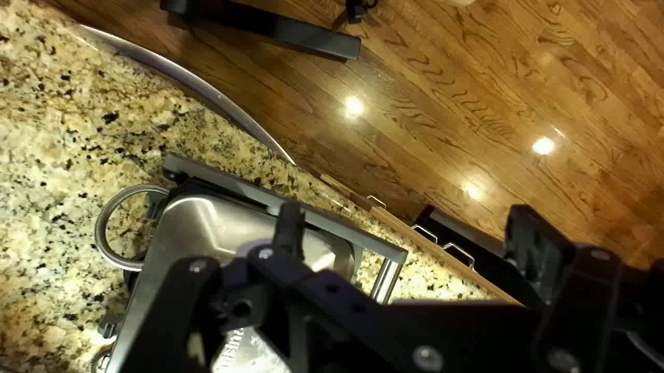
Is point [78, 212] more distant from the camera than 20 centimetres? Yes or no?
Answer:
yes
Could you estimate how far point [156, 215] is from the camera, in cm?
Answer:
51.9 centimetres
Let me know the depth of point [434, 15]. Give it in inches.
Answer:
64.4 inches
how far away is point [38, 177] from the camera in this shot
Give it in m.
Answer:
0.481 metres
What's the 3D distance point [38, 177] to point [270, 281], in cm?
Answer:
51.9 centimetres
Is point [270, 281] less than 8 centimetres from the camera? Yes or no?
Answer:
no
